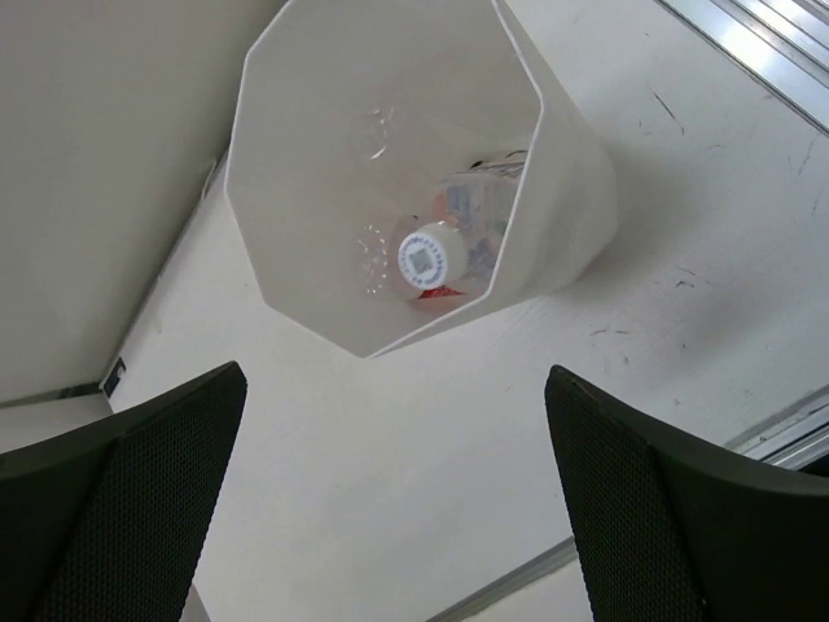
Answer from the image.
<question>How far from the tips of my gripper is the metal rail at <763, 39>? Tell me briefly.</question>
<answer>About 44.5cm from the metal rail at <763, 39>.</answer>
<question>Give me the fingertip distance to the white cap at <428, 255>. Tell me briefly.</question>
<answer>Something like 10.6cm.</answer>
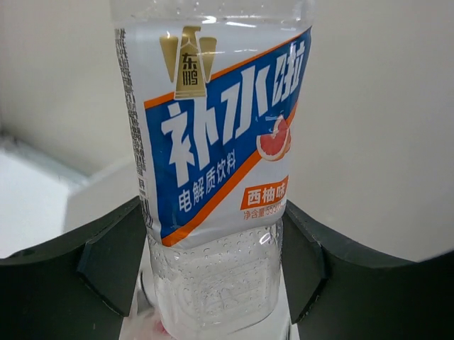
<question>How far from the tips of my gripper is the bottle at <213, 177>? Tell me briefly.</question>
<answer>About 5.9cm from the bottle at <213, 177>.</answer>
